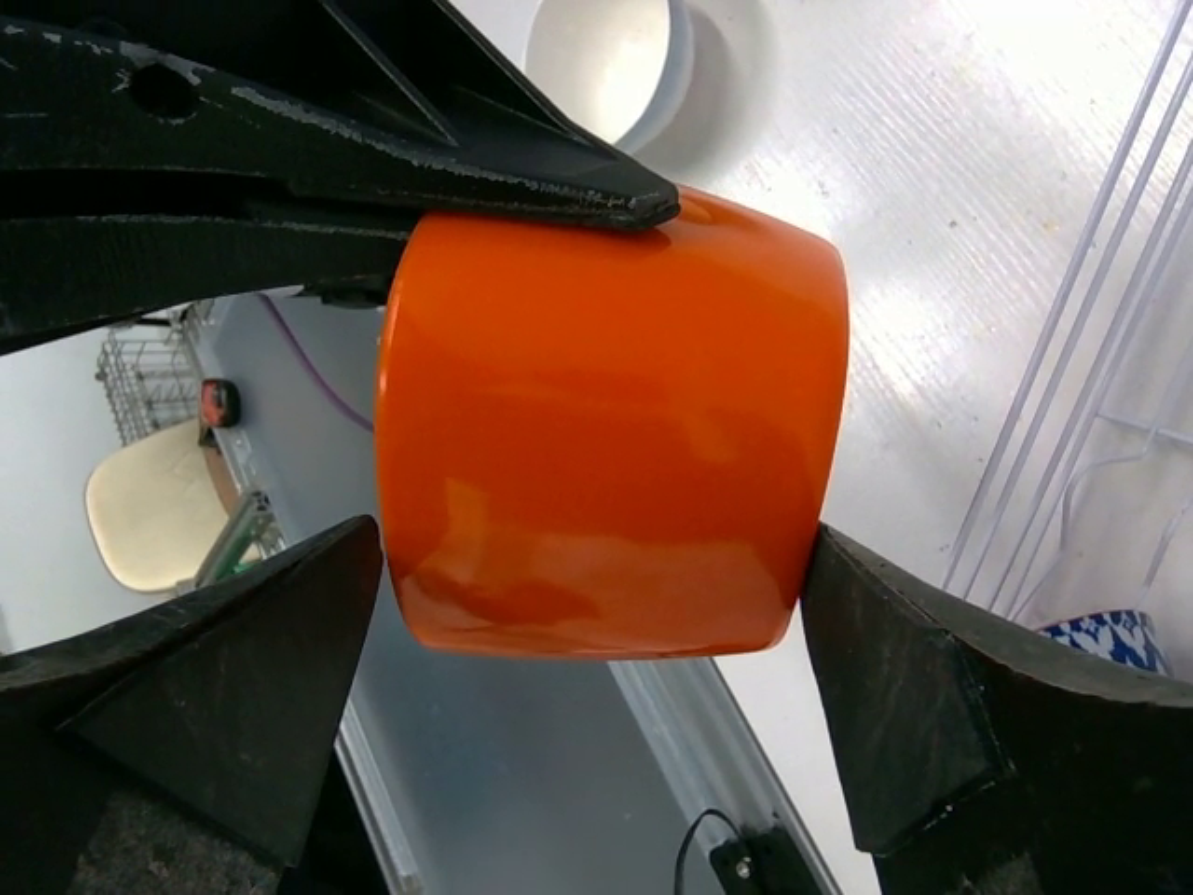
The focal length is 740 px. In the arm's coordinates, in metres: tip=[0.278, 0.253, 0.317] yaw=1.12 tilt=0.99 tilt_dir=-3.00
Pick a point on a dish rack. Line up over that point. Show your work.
Dish rack: at (1078, 521)
Going straight down, the gripper lands at: (584, 534)
Offset right in the picture ≈ 0.043 m
Offset up in the picture ≈ -0.043 m
Picture right, in the arm's axes = (cos(yaw), sin(yaw)) = (cos(1.12), sin(1.12)) = (0.436, 0.900)
Picture up, in the arm's axes = (-sin(yaw), cos(yaw)) = (-0.900, 0.436)
Move = offset right × picture right + offset up × picture up = 0.043 × (0.436, 0.900) + (-0.043) × (-0.900, 0.436) = (0.057, 0.020) m
Target = tip + move = (0.278, 0.253) + (0.057, 0.020) = (0.335, 0.273) m
Distance to move = √(0.057² + 0.020²) = 0.060 m
Lined up already (within 0.02 m)? 0.060 ≥ 0.02, so no
